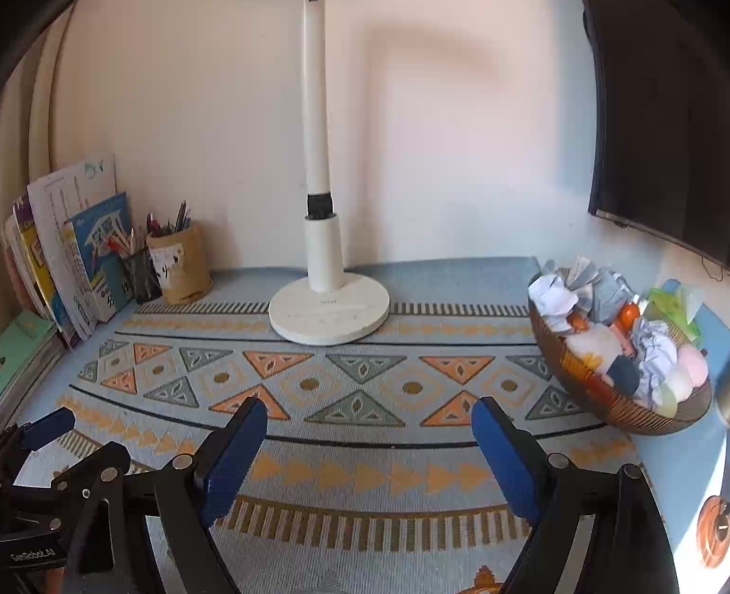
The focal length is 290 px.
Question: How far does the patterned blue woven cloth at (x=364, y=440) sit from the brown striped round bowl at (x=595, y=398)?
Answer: Roughly 0.194 meters in a straight line.

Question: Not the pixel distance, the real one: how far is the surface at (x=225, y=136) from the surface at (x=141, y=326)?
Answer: About 0.328 meters.

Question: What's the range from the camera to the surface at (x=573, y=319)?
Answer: It's 0.246 meters away.

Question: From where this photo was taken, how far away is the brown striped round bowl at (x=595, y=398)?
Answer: It's roughly 0.165 meters from the lens.

